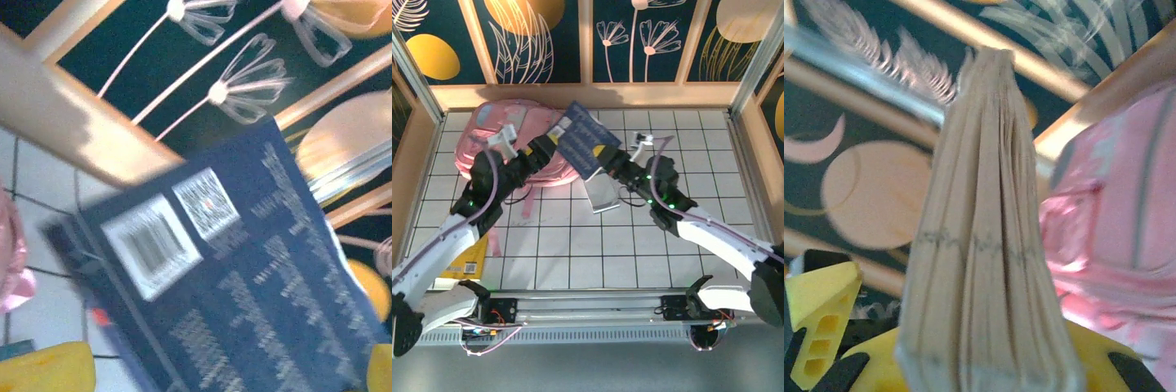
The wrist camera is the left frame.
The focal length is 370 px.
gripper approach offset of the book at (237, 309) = 5 centimeters.
